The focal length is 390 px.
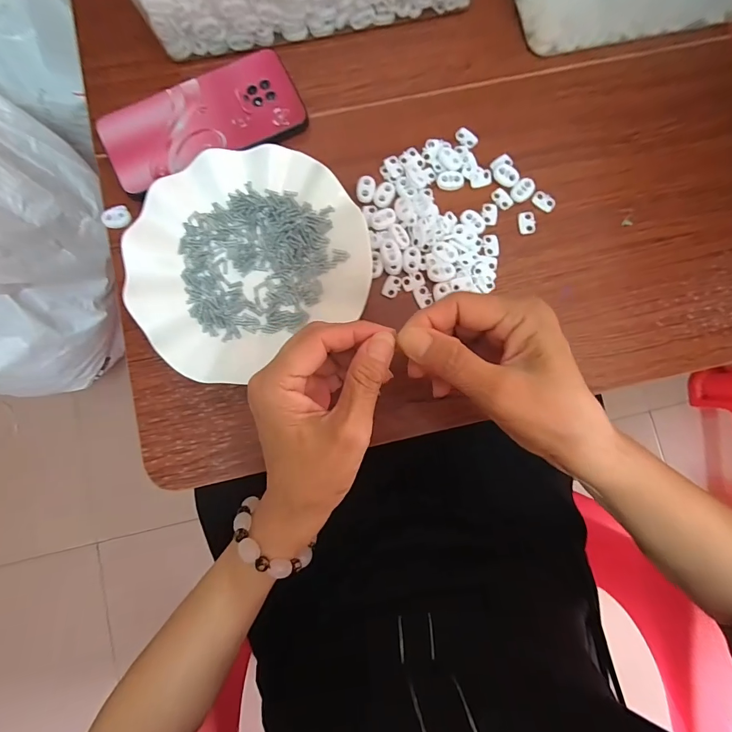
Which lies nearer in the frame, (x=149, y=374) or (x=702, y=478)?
(x=149, y=374)

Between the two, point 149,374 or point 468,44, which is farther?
point 468,44

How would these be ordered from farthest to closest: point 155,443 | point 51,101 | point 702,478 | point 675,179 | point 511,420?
point 702,478 → point 51,101 → point 675,179 → point 155,443 → point 511,420

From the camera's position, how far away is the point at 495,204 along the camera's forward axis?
0.334 metres

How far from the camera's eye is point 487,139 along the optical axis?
1.129ft

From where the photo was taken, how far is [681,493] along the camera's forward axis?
0.774 feet

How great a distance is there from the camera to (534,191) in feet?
1.095

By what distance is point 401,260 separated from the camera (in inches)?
12.68

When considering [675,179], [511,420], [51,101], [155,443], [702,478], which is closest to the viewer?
[511,420]

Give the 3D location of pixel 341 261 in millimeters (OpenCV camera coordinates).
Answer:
(-20, -85, 315)

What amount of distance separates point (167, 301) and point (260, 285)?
7.2cm

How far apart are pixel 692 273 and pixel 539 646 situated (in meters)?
0.356

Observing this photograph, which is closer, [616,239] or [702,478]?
[616,239]

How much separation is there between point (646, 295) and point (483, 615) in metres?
0.324

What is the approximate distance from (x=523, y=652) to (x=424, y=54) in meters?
0.543

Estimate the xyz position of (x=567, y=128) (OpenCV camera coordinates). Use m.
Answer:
(0.182, -0.214, 0.351)

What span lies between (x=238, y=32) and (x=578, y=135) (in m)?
0.308

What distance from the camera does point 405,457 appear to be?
0.423 metres

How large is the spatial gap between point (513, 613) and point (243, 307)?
37.0 centimetres

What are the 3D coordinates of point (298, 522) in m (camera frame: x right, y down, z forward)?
(-0.037, 0.086, 0.212)

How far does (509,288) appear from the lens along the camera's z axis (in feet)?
1.071

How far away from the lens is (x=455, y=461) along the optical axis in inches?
16.48

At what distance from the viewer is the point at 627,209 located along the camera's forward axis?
13.29 inches
